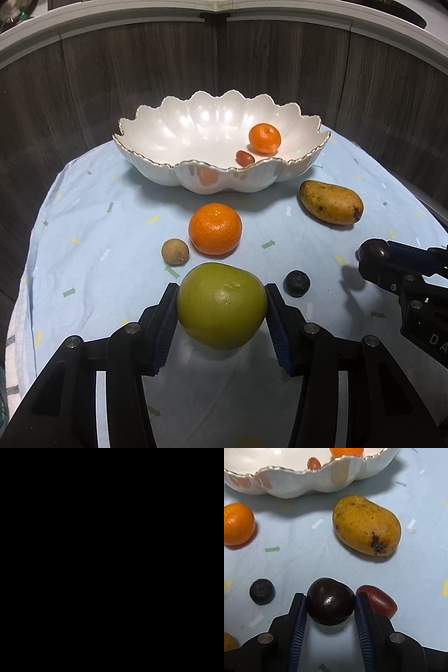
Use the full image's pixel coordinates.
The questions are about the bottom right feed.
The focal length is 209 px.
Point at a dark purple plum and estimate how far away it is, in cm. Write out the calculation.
Pixel: (329, 605)
Endpoints: (307, 592), (352, 613)
Size in the image = √((352 − 307)² + (613 − 592)²) = 50 px
True size ≈ 2.8 cm
Depth = focal length × true size ÷ size in the image = 209 × 2.8 ÷ 50 = 11.7 cm
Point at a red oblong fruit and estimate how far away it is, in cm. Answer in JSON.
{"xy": [379, 598], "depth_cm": 14.0}
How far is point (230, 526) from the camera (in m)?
0.181
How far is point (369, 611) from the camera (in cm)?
9.5
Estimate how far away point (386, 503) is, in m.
0.223
